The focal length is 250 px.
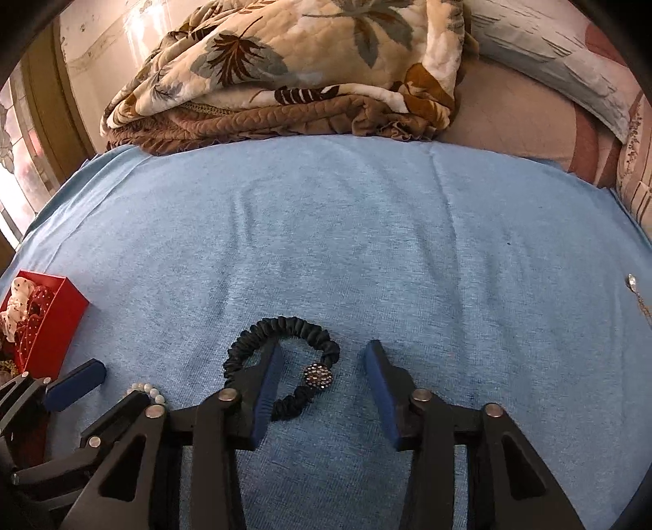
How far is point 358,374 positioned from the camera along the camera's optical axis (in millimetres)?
110

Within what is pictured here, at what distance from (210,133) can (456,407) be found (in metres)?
0.43

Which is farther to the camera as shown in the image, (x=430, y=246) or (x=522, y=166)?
(x=522, y=166)

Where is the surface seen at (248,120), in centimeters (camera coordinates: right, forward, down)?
(-10.4, 29.1, -22.9)

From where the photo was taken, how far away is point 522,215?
169mm

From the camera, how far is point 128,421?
8.5 cm

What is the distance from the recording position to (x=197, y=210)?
206 millimetres

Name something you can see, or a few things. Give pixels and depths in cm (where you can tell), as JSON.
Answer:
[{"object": "pendant", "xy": [632, 286]}, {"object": "black scrunchie", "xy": [281, 334], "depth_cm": 12.5}]

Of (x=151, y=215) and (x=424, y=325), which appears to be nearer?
(x=424, y=325)

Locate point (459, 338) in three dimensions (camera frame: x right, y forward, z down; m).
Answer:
(0.071, 0.114, 0.029)

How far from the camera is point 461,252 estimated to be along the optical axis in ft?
0.48

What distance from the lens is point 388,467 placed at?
8.3 cm

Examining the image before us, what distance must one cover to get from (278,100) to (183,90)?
15.3 centimetres

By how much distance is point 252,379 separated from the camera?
0.08 m

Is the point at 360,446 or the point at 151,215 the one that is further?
the point at 151,215

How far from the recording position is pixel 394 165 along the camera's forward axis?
224mm

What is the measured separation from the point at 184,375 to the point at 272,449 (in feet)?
0.20

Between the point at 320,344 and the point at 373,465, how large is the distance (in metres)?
0.06
